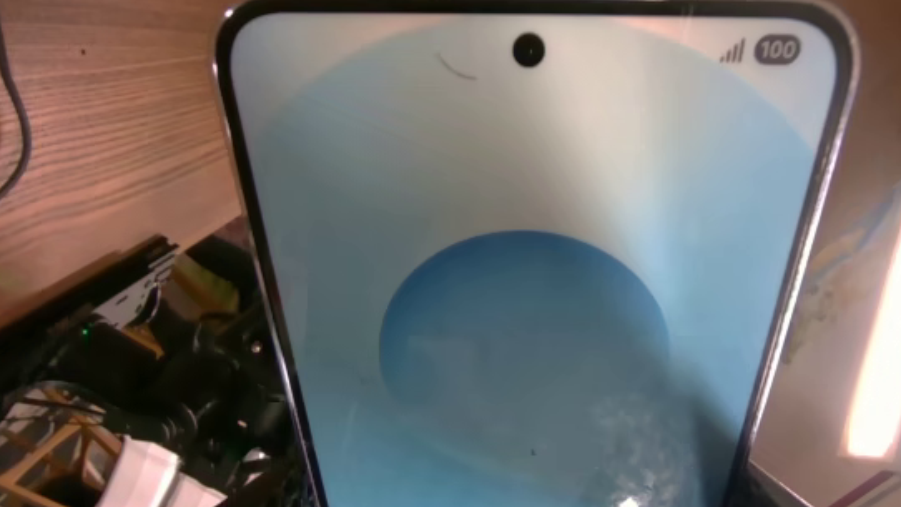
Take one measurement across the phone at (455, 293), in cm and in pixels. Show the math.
Real size ~ 7.0 cm
Edge pixels: (265, 293), (795, 293)
Size in pixels = 795 - 265 = 530 px
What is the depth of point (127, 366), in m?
0.452
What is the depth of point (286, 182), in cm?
6.6
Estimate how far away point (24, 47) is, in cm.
27.9
